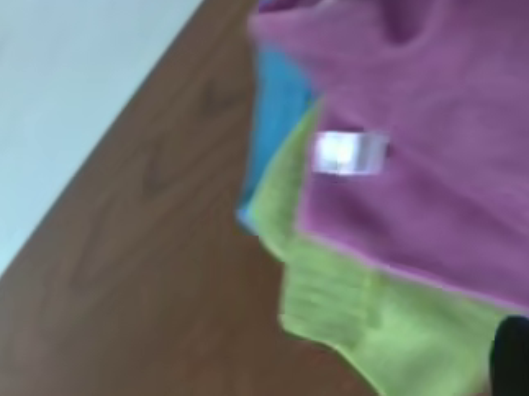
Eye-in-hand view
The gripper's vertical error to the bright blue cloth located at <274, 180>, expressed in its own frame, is 5cm down.
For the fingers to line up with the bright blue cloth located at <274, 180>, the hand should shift 2cm to the right.
